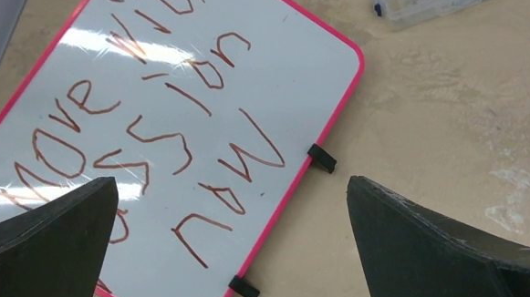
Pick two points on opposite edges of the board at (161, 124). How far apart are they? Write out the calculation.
Real size ≈ 27.9 cm
Opposite edges: (44, 54), (288, 200)
Size in pixels = √((288 − 44)² + (200 − 54)²) = 284 px
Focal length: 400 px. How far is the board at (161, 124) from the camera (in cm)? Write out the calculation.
Depth = focal length × real size ÷ size in pixels = 400 × 27.9 ÷ 284 = 39.3 cm
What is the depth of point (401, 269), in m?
0.095
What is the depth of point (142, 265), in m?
0.377
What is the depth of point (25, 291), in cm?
8.2
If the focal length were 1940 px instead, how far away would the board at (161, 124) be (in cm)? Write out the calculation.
Depth = focal length × real size ÷ size in pixels = 1940 × 27.9 ÷ 284 = 190.6 cm
